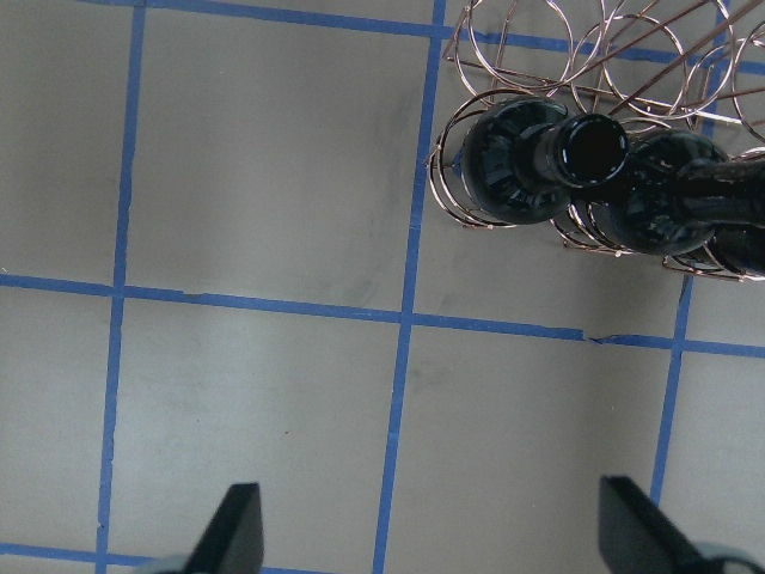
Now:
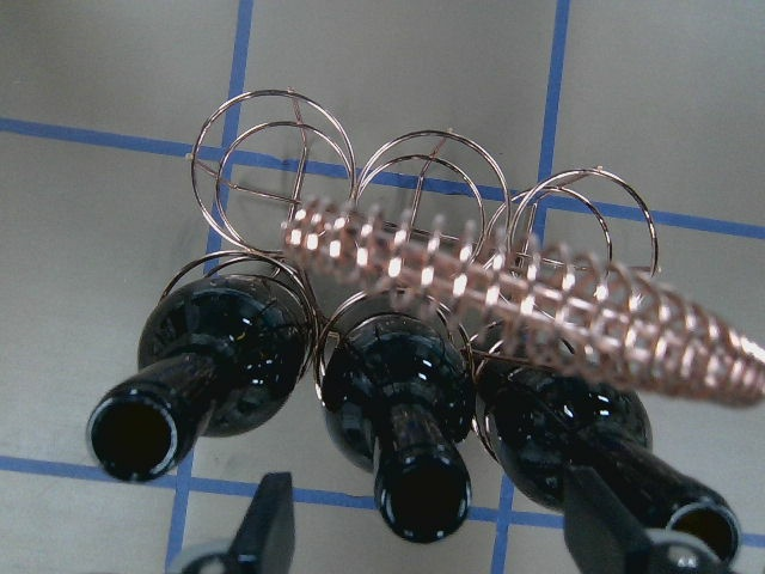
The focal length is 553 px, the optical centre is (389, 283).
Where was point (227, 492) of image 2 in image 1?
[444, 325]
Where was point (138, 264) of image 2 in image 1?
[363, 132]
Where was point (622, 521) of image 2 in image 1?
on the gripper
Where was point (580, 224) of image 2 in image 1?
[749, 84]
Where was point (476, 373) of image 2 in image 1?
hidden
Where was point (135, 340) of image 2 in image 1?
[363, 198]
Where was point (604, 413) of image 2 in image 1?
out of view
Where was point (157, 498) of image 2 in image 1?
[385, 331]
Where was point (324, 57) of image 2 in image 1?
out of view
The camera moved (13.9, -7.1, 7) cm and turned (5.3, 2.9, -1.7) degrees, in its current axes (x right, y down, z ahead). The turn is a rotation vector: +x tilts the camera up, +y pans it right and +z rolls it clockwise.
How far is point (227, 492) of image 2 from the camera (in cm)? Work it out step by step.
Same point in image 1: (444, 325)
Lens distortion: small
Corrected for the turn = (444, 325) rotated by (-5.3, -2.9, 1.7) degrees = (414, 378)
Shift in x = 414 − 227 = 187 px
Pixels from centre = 414 − 389 = 25 px
Depth = (focal length × move right − pixels from centre × move ahead) ÷ shift = (553 × 13.9 − 25 × 7) ÷ 187 = (7686.7 − 175) ÷ 187 = 7511.7 ÷ 187 = 40.2 cm
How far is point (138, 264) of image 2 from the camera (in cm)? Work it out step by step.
Same point in image 1: (363, 132)
Lens distortion: small
Corrected for the turn = (363, 132) rotated by (-5.3, -2.9, 1.7) degrees = (339, 184)
Shift in x = 339 − 138 = 201 px
Pixels from centre = 339 − 389 = -50 px
Depth = (focal length × move right − pixels from centre × move ahead) ÷ shift = (553 × 13.9 − (-50) × 7) ÷ 201 = (7686.7 − (-350)) ÷ 201 = 8036.7 ÷ 201 = 40.0 cm
